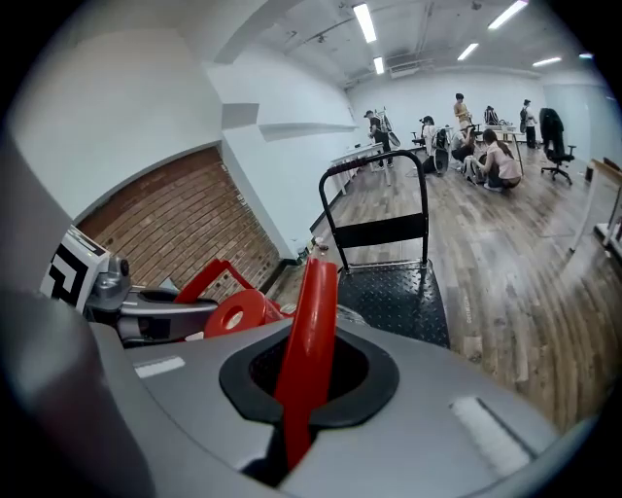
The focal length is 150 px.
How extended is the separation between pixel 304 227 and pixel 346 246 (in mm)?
877

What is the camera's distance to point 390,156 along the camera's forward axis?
1.729 ft

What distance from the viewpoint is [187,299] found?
119 millimetres

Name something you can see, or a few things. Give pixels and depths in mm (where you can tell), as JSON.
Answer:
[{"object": "cap", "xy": [236, 314]}, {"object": "cart", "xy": [398, 296], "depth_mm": 682}]

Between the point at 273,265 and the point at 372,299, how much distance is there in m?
1.070

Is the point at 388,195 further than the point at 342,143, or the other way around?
the point at 342,143

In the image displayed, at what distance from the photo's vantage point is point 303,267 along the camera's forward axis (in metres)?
1.492

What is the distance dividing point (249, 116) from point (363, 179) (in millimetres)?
2922

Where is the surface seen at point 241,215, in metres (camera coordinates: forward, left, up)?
(1.224, 0.638, 0.279)

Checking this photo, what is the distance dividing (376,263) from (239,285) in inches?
44.15

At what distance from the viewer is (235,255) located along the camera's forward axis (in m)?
1.171

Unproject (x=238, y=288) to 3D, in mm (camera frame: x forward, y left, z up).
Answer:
(1172, 646, -369)

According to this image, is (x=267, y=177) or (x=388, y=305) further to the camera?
(x=267, y=177)

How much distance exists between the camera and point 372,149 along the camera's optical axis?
2.152 metres

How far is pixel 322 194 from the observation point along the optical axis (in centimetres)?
71.6

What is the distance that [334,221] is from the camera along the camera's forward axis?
2.076 metres

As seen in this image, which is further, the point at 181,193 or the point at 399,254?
the point at 399,254

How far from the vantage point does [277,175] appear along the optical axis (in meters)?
1.316
